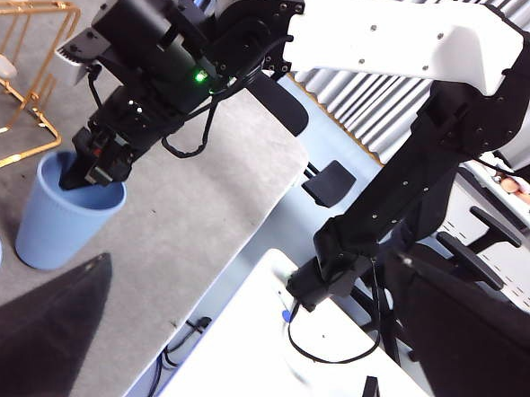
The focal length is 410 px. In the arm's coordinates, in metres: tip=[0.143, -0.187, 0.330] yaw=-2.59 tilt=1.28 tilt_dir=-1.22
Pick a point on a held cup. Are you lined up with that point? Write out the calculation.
Held cup: pixel (58, 225)
Going straight down, the gripper lands: below the picture
Gap right in the picture: about -0.052 m
Gap up in the picture: about 0.171 m
Picture right, in the arm's axes = (cos(yaw), sin(yaw)) = (cos(-2.59), sin(-2.59)) = (-0.852, -0.524)
Picture up, in the arm's axes = (-sin(yaw), cos(yaw)) = (0.524, -0.852)
Move = gap right * picture right + gap up * picture up = -0.052 * (-0.852, -0.524) + 0.171 * (0.524, -0.852) = (0.134, -0.118) m
Goal = tip + move = (0.143, -0.187) + (0.134, -0.118) = (0.277, -0.305) m
Distance to move = sqrt(0.134^2 + (-0.118)^2) = 0.179 m
Lined up (within 0.02 m)? 0.179 >= 0.02, so no
